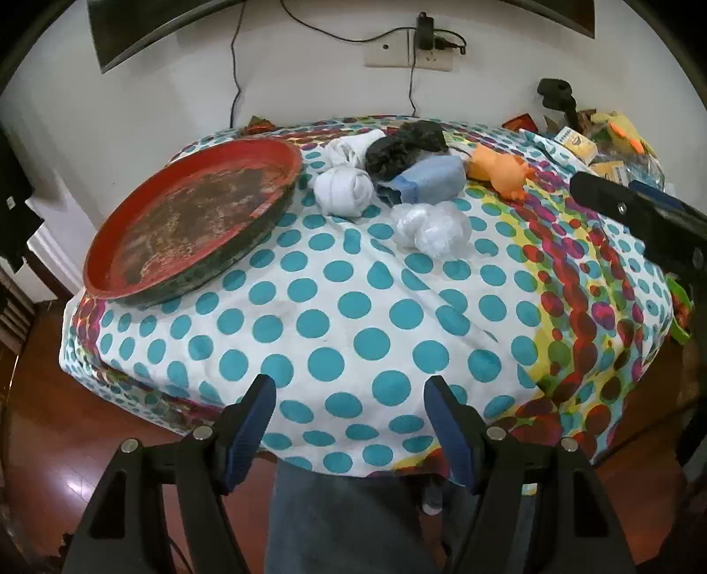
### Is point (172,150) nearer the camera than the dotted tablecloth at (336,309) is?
No

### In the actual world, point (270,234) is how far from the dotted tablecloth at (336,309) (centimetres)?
11.6 cm

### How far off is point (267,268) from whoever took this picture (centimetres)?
23.2 cm

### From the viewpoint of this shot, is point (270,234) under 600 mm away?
Yes

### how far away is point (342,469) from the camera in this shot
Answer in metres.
0.189 m

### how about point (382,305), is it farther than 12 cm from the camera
Yes

